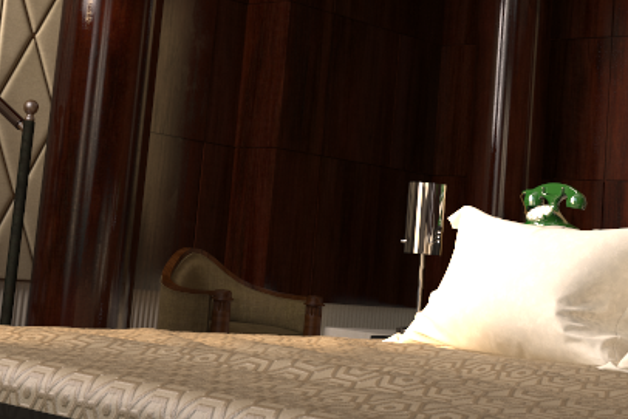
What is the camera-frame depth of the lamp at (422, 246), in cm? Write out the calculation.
Edges: (427, 181), (417, 312)
Physical span parallel to the image plane ≈ 33.7 cm
Span in the image = √((427 - 417)² + (312 - 181)²) = 131 px
Focal length ≈ 1370 px
Distance from the camera = focal length · physical span / span in the image = 1370 · 33.7 / 131 = 352.4 cm
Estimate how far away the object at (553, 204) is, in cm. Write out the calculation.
Edges: (522, 202), (586, 202)
Physical span parallel to the image plane ≈ 16.6 cm
Span in the image = 586 - 522 = 64 px
Distance from the camera = focal length · physical span / span in the image = 1370 · 16.6 / 64 = 355.3 cm
